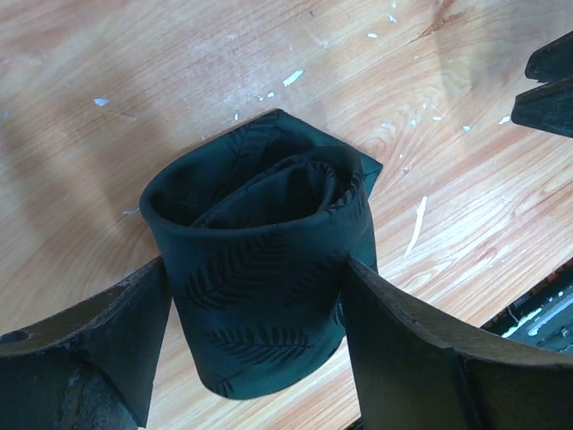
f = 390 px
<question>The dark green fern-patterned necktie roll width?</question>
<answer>0.071 metres, roughly.</answer>
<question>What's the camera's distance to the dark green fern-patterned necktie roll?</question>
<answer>I'd say 0.140 metres.</answer>
